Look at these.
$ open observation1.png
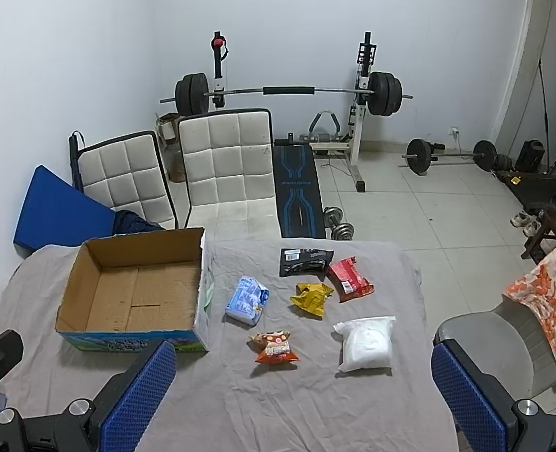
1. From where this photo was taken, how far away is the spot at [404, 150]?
99.0 inches
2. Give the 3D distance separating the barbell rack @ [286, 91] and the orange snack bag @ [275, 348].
67.7 inches
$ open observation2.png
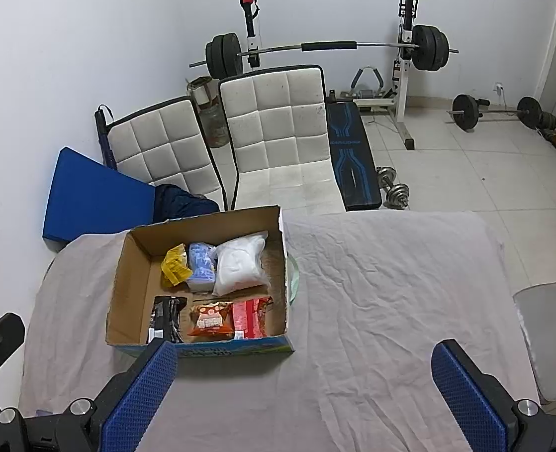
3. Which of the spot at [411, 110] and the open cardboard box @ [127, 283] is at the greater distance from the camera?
The spot at [411, 110]
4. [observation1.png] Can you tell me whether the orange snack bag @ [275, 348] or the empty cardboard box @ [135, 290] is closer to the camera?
The orange snack bag
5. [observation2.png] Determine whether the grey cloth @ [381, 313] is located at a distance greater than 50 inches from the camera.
No
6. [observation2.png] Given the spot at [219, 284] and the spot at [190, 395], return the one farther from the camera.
The spot at [219, 284]
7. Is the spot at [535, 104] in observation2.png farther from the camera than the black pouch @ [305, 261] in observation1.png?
Yes
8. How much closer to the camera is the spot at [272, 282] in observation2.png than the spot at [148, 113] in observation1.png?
50.3 inches
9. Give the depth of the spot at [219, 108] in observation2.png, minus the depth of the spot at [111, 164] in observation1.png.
35.8 inches
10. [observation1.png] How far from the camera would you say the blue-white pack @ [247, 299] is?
24.6 inches
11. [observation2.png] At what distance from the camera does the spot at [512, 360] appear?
15.9 inches
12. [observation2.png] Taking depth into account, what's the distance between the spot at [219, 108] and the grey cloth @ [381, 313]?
75.2 inches
